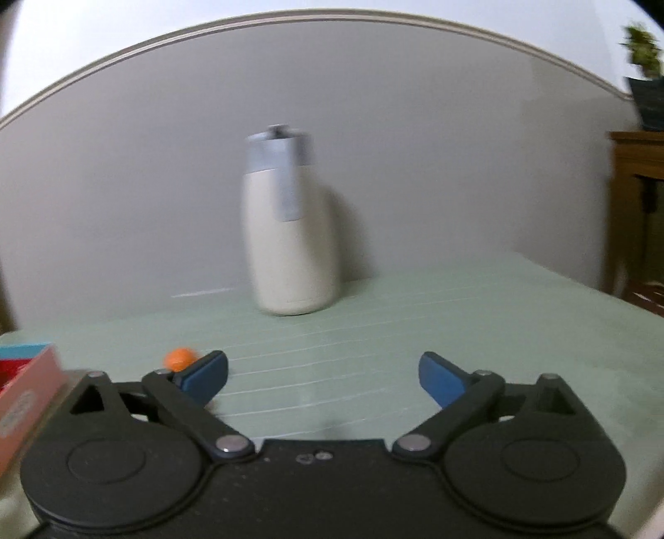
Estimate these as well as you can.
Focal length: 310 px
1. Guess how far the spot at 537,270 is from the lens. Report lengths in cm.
52.2cm
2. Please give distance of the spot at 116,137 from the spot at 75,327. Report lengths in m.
0.396m
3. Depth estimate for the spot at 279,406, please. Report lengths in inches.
10.4in
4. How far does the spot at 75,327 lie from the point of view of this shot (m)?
0.480m
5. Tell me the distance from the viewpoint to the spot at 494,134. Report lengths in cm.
55.8cm
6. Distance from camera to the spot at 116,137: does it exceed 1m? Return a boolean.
false
